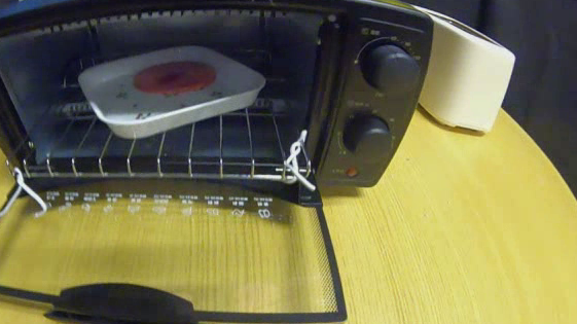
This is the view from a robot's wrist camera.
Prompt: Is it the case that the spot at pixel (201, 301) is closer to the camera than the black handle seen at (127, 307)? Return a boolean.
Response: false

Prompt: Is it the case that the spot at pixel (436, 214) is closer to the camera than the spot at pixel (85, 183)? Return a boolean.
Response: false

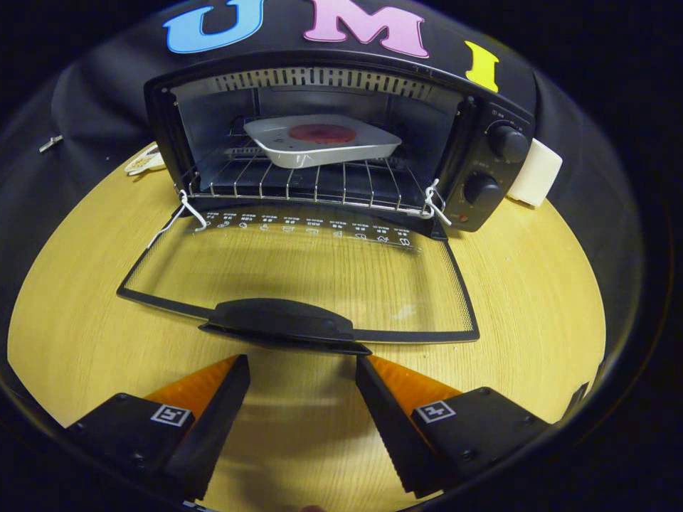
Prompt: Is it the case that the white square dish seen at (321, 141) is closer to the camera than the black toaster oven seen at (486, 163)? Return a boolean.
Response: false

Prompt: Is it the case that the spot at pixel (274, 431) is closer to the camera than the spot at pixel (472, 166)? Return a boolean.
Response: true

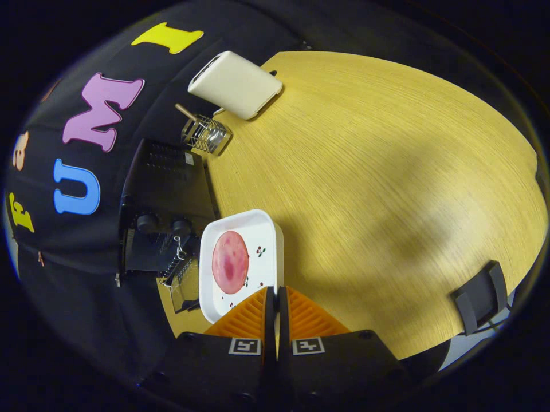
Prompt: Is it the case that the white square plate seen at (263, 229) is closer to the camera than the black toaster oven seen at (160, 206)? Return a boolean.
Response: true

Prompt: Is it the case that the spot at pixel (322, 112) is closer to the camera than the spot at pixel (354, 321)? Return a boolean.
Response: false

